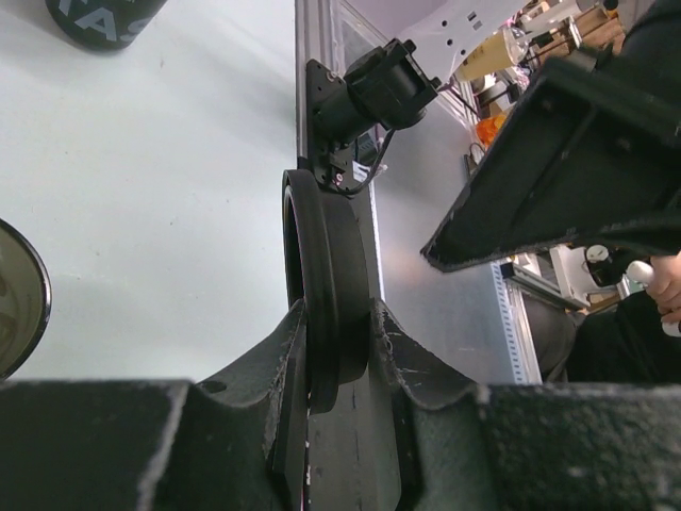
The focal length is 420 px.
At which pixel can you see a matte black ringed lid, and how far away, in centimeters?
(328, 256), 11.8 centimeters

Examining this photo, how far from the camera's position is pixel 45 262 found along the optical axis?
0.884ft

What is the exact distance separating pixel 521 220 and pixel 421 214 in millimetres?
507

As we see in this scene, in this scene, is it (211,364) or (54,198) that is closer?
(54,198)

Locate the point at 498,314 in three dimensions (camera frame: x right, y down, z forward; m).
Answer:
(0.275, 0.100, 0.740)

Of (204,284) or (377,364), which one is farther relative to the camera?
(204,284)

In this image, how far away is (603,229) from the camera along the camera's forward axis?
0.147 meters

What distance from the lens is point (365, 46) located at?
0.709 metres

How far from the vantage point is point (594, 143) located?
146 mm

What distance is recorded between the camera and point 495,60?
91.6 centimetres

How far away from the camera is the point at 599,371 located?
3.197 feet

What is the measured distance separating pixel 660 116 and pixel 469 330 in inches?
21.44

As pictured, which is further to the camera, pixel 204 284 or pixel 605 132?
pixel 204 284

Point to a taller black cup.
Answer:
(102, 16)

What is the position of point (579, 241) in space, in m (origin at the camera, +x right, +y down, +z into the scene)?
(0.086, -0.006, 0.151)

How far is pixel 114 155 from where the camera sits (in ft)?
1.074

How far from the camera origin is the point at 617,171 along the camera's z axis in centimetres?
14.5

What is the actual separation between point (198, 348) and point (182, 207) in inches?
4.79

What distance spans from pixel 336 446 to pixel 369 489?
0.058m
